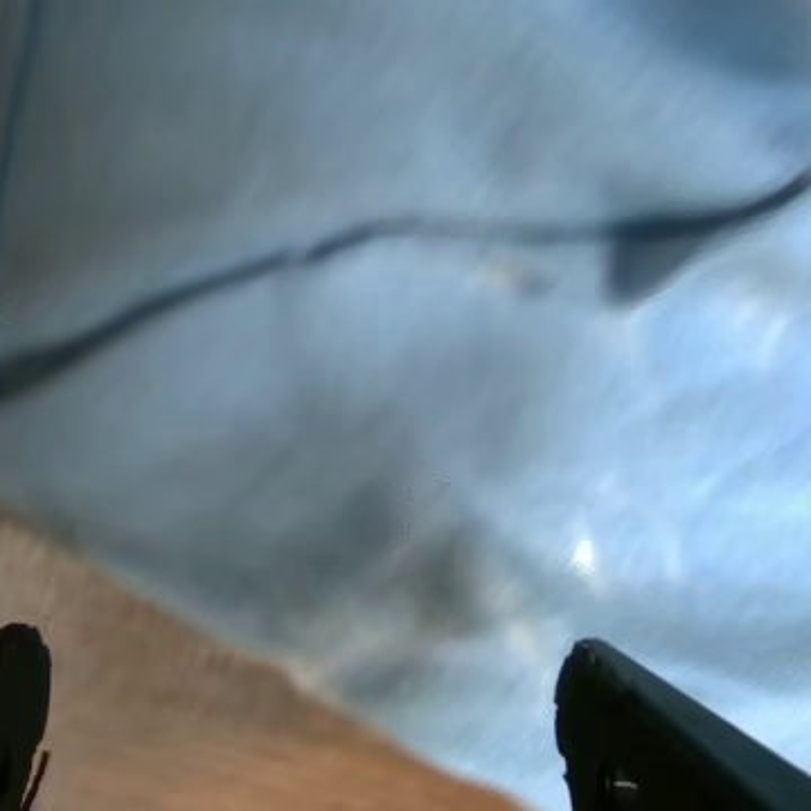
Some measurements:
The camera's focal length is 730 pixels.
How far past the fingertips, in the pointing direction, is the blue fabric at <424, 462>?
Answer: 3.1 centimetres
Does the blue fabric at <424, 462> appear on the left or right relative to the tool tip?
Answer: right
